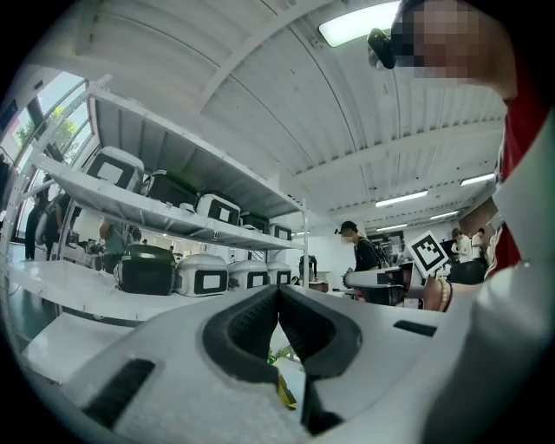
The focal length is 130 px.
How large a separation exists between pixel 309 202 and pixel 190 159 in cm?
278.2

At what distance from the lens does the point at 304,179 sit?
241.3cm

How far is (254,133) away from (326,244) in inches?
178.23

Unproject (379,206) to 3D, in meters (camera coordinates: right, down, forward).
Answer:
(2.366, -0.322, 2.560)

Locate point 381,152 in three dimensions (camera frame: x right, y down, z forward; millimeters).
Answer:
(1557, -1021, 1495)

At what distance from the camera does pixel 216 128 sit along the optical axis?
1.350 m

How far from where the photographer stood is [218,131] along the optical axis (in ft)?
4.509

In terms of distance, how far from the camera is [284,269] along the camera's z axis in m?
1.213

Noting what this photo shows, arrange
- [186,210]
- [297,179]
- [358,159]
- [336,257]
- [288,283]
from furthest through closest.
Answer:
1. [336,257]
2. [297,179]
3. [358,159]
4. [288,283]
5. [186,210]

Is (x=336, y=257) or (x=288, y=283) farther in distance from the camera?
(x=336, y=257)

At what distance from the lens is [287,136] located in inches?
65.75

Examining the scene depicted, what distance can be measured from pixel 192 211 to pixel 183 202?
0.585 ft

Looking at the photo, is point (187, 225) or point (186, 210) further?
point (187, 225)

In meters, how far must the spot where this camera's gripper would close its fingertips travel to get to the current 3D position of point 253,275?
0.941

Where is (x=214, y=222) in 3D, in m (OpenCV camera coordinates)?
(-0.315, 0.009, 0.618)

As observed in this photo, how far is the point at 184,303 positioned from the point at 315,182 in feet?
9.192

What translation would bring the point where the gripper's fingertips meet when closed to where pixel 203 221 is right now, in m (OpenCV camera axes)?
(-0.359, -0.049, 0.462)

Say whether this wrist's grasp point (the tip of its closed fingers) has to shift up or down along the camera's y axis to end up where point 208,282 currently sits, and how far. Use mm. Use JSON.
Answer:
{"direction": "down", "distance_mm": 324}

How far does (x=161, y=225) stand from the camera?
744 millimetres

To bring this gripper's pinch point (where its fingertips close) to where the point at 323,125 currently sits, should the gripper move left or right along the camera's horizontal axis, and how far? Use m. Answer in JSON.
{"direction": "right", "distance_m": 0.609}

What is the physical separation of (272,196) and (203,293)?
936 mm

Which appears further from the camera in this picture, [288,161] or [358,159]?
[288,161]

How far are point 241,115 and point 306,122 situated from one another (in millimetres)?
837

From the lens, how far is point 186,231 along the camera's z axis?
2.826 ft

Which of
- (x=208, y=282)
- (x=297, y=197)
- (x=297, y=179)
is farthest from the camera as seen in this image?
(x=297, y=197)

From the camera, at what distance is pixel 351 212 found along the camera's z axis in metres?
3.540

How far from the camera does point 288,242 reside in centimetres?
109.1
